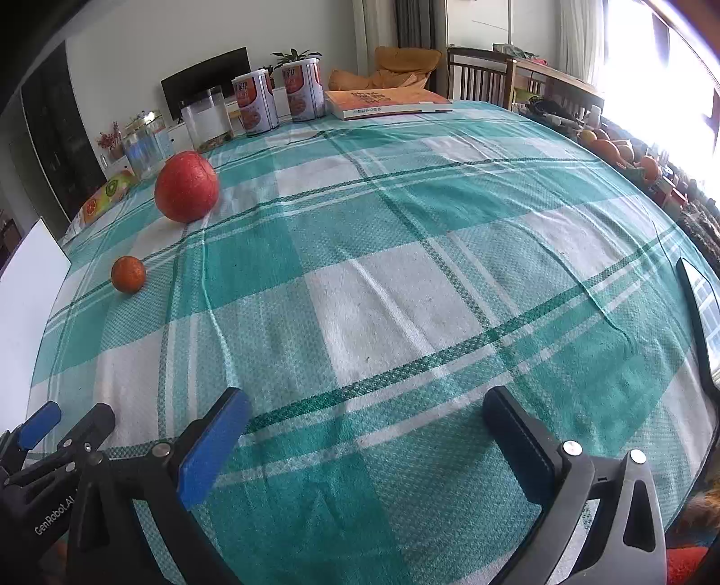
- how far between point (422,184) and the big red fruit near (186,187)
Give it in centimeters.
- around 20.5 cm
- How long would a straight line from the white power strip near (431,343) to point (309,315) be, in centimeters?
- I'd need a view that shows the white power strip, and this one doesn't.
- Given the book and point (521,198), return the one farther from the camera.
- the book
- depth from camera for the small orange near (128,273)
Give it in centimeters.
- around 15.3 cm
